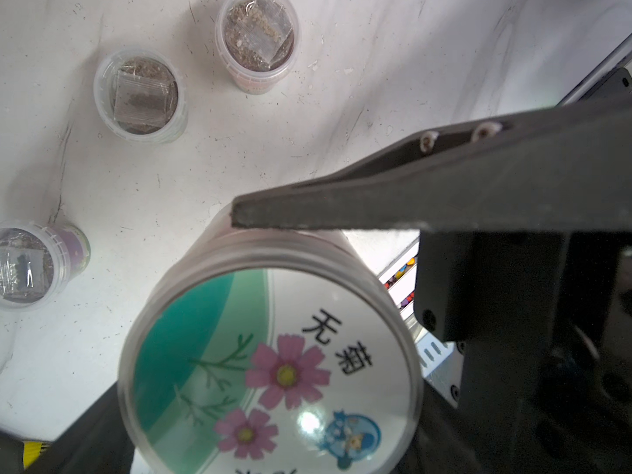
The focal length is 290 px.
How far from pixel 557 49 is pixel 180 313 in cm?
48.3

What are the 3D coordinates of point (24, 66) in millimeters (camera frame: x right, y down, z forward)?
(-272, -150, 232)

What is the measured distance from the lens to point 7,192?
0.789ft

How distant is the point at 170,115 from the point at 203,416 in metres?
0.214

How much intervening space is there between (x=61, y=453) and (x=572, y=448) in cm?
11.2

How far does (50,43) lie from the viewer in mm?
235

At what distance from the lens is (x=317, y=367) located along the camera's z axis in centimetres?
7.7

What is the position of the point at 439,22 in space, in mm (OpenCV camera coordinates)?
(130, -218, 332)

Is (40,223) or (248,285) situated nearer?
(248,285)

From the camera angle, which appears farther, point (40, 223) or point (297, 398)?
point (40, 223)

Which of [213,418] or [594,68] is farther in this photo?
[594,68]

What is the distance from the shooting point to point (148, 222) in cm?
27.8

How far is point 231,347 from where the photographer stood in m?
0.073

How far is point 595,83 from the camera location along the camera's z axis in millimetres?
390

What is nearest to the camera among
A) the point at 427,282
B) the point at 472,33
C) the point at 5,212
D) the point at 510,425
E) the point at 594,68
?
the point at 510,425

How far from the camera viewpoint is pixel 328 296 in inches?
2.85

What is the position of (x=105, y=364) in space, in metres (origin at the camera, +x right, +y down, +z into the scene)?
(-0.221, 0.126, 0.285)

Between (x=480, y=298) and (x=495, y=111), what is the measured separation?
33.0 centimetres

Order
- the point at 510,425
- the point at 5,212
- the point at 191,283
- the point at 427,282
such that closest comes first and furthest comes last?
1. the point at 191,283
2. the point at 510,425
3. the point at 427,282
4. the point at 5,212

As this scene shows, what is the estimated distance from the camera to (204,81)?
27.5 cm

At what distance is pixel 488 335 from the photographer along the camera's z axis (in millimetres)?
106

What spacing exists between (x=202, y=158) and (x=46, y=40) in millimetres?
174

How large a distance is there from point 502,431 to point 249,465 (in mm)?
75
